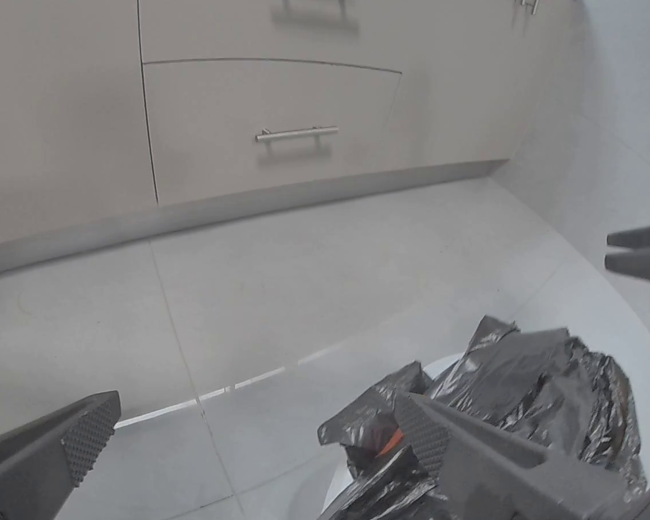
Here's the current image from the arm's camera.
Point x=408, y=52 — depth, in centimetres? 47.8 centimetres
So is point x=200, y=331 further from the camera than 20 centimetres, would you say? Yep
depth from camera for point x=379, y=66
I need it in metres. 0.466 metres
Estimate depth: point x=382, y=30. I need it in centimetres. 41.7 centimetres
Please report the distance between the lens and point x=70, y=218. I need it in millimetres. 331 millimetres
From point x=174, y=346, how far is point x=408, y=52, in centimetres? 63.5 centimetres
